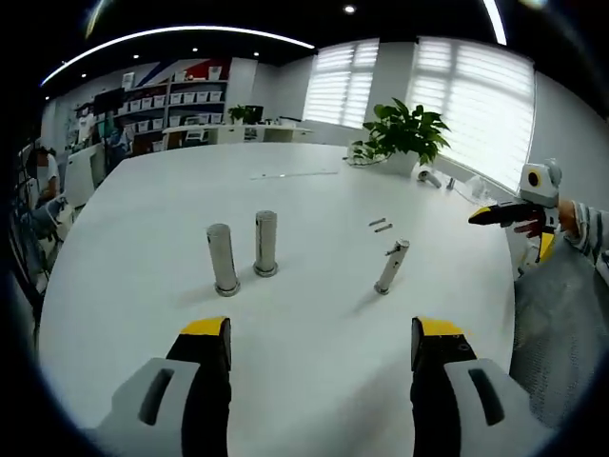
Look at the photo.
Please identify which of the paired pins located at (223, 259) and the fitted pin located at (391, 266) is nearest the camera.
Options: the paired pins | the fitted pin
the paired pins
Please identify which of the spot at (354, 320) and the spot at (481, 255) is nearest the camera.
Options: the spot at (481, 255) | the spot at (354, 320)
the spot at (354, 320)
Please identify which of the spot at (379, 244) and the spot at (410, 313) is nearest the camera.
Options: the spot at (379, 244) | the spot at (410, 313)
the spot at (410, 313)
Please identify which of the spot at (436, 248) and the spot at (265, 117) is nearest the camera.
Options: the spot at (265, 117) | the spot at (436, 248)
the spot at (436, 248)
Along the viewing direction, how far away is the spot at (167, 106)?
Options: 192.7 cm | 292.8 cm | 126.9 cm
292.8 cm
